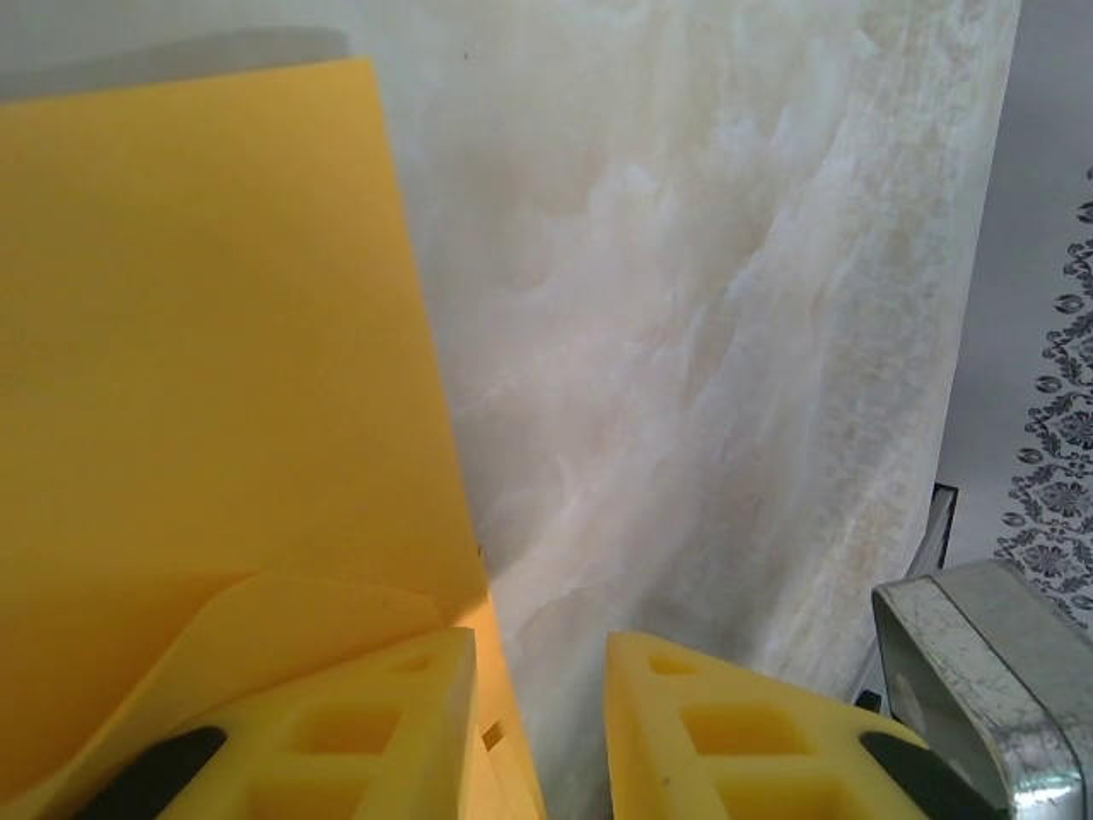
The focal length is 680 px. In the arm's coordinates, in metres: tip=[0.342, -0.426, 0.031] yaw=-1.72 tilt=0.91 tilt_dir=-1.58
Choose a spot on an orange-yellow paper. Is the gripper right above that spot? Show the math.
Orange-yellow paper: at (222, 397)
Where the gripper would land: (482, 629)
Gap right in the image ≈ -0.032 m
Gap up in the image ≈ 0.045 m
Image right, in the arm's axes = (cos(yaw), sin(yaw)) = (cos(-1.72), sin(-1.72)) = (-0.149, -0.989)
Image up, in the arm's axes = (-sin(yaw), cos(yaw)) = (0.989, -0.149)
Move = gap right * image right + gap up * image up = -0.032 * (-0.149, -0.989) + 0.045 * (0.989, -0.149) = (0.049, 0.025) m
New position = tip + move = (0.342, -0.426) + (0.049, 0.025) = (0.391, -0.401) m
Distance to move = sqrt(0.049^2 + 0.025^2) = 0.055 m
Lined up (within 0.02 m)? 0.055 >= 0.02, so no
